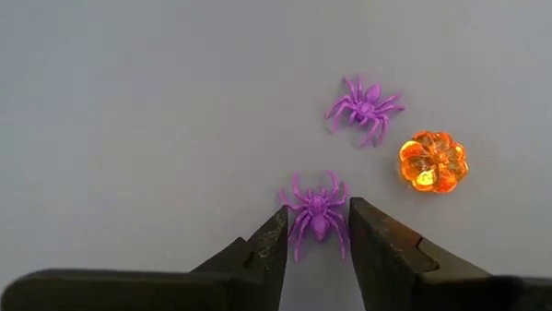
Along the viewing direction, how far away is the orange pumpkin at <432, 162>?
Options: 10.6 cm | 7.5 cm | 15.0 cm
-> 10.6 cm
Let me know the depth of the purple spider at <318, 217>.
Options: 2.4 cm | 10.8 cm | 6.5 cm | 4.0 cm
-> 10.8 cm
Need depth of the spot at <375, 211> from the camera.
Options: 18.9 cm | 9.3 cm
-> 9.3 cm
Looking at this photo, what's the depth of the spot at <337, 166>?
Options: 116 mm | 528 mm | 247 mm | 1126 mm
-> 116 mm
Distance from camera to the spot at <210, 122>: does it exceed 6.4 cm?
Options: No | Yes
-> Yes
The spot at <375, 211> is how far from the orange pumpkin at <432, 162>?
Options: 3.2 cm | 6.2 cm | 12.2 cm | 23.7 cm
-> 3.2 cm
